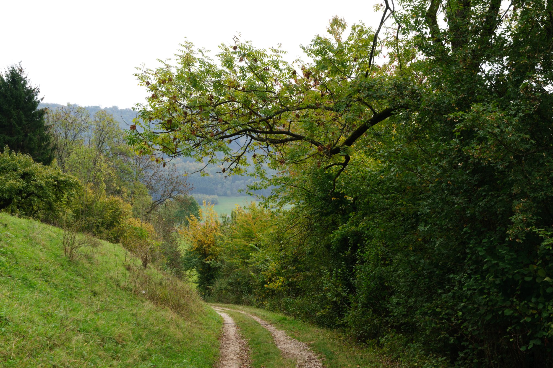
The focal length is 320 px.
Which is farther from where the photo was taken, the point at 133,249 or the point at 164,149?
the point at 133,249

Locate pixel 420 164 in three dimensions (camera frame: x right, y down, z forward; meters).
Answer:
(2.86, -0.39, 6.38)

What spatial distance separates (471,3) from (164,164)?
7061 mm

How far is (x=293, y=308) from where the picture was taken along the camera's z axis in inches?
698

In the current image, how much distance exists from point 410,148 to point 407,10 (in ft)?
9.69

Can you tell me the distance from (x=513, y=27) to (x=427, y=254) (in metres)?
4.40

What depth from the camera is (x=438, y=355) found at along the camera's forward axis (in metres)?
6.84

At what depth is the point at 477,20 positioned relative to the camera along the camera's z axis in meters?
6.05

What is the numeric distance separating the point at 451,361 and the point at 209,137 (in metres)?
6.94

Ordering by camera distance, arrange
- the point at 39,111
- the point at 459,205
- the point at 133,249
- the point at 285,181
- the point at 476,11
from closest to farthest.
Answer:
the point at 459,205
the point at 476,11
the point at 285,181
the point at 133,249
the point at 39,111

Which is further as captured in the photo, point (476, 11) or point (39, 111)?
point (39, 111)

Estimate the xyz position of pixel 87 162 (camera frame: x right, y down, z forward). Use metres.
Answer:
(-18.75, -2.09, 31.97)

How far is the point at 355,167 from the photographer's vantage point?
1062cm

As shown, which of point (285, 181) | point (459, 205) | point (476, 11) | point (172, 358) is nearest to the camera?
point (459, 205)

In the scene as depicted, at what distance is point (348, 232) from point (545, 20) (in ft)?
27.2

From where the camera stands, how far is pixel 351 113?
7.29 m

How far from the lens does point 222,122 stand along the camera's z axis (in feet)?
25.2

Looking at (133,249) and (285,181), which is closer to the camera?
(285,181)

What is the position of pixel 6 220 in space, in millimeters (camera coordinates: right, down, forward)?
(-8744, 1173, 10422)

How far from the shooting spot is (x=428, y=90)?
6527 mm

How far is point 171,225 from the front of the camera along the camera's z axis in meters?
44.4

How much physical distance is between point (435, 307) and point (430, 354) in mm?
1582

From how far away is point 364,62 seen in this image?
8625mm
